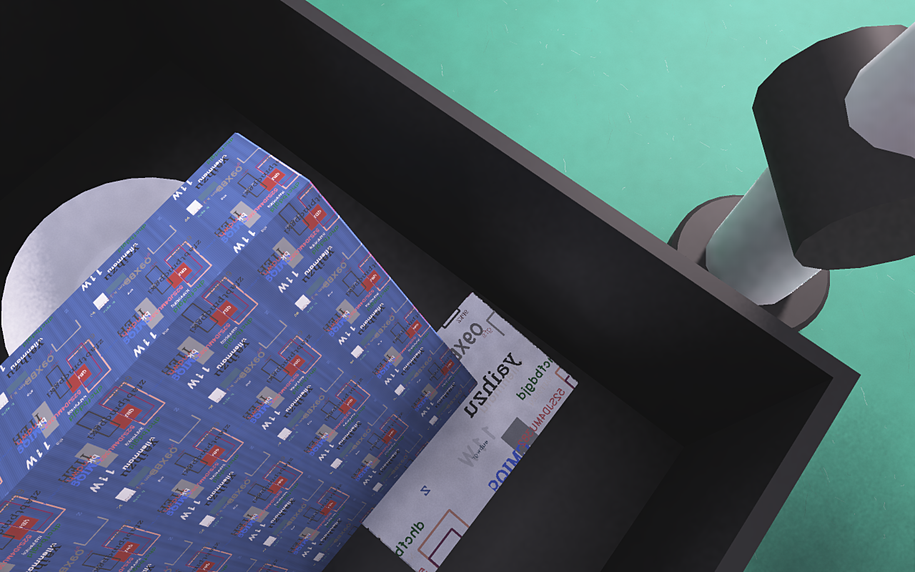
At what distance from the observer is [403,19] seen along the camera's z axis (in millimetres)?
671

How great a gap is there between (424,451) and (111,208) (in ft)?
0.92

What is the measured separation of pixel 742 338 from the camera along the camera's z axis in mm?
338

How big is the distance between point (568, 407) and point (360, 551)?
0.620 ft

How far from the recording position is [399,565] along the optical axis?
48.0 centimetres

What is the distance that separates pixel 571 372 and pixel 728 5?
0.43 metres

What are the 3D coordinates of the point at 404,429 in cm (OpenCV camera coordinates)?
(-3.1, 8.2, 38.4)

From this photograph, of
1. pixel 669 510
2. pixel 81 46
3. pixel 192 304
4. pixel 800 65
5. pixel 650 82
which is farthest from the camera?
pixel 650 82

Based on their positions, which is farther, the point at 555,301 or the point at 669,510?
the point at 555,301

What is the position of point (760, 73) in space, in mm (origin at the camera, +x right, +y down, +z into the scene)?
(294, -206, 648)

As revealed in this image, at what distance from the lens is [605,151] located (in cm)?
61.4

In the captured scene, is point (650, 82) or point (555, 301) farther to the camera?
point (650, 82)

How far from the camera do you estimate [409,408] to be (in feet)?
1.24

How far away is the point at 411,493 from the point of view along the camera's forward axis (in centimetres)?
43.4

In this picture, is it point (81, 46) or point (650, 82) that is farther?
point (650, 82)

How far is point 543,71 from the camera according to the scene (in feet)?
2.12

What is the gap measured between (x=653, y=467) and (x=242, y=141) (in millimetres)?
384

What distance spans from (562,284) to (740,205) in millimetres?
150

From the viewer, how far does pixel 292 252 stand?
264 millimetres

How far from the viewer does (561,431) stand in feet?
1.69

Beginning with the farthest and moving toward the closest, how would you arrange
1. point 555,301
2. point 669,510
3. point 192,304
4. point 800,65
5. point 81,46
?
point 81,46 > point 555,301 > point 669,510 > point 800,65 > point 192,304

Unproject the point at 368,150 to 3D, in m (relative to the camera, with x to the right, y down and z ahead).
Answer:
(-0.064, -0.098, 0.481)

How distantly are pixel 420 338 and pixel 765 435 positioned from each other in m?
0.18
